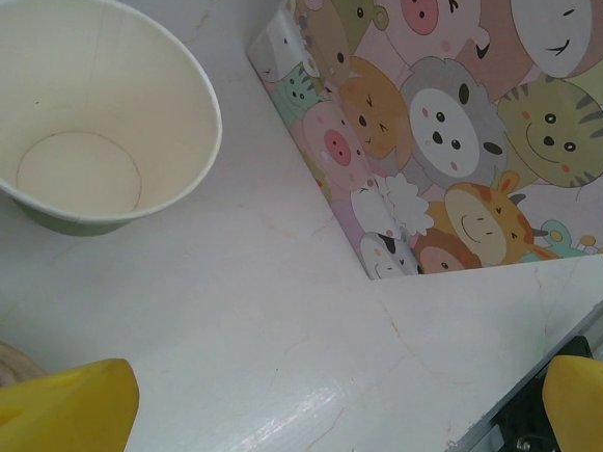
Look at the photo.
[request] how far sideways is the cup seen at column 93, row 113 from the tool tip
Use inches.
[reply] It comes to 5.2 inches left.
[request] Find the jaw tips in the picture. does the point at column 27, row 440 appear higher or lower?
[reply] The point at column 27, row 440 is lower in the picture.
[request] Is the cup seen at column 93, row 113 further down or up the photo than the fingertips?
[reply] In the photo, the cup seen at column 93, row 113 appears further up.
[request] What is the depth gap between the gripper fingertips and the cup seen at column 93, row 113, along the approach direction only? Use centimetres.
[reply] Approx. 15.5 centimetres.
